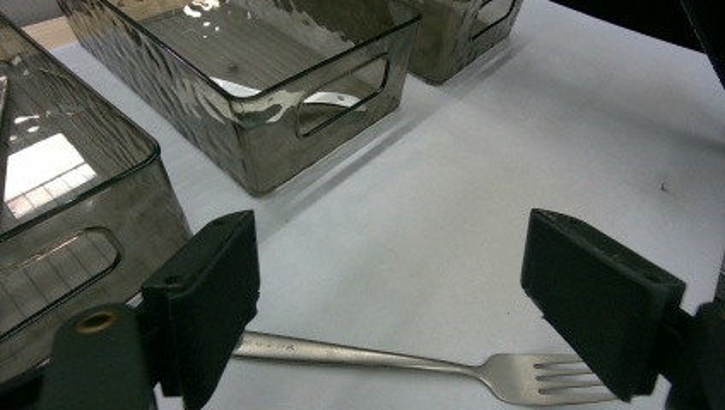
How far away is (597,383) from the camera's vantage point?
0.183 metres

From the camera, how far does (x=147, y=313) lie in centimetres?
6.5

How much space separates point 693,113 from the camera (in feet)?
1.145

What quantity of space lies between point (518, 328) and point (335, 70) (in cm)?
17.5

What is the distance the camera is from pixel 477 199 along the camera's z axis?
25.2 cm

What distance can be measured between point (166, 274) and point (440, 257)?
174mm

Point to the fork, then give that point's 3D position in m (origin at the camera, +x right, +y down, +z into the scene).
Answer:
[411,364], at (0.024, 0.077, 0.178)

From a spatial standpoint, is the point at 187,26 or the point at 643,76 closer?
the point at 187,26

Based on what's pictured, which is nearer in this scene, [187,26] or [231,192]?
[231,192]

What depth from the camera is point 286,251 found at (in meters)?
0.213

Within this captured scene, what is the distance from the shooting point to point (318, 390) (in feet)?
0.557

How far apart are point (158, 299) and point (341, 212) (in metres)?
0.172

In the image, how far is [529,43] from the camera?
40.4 centimetres

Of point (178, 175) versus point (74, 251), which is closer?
point (74, 251)

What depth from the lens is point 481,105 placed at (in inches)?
12.64

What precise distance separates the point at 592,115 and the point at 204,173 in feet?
1.073

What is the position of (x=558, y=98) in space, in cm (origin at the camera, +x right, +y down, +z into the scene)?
(18.3, -9.9, 34.1)

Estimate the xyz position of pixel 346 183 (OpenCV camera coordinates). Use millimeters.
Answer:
(-10, -14, 249)
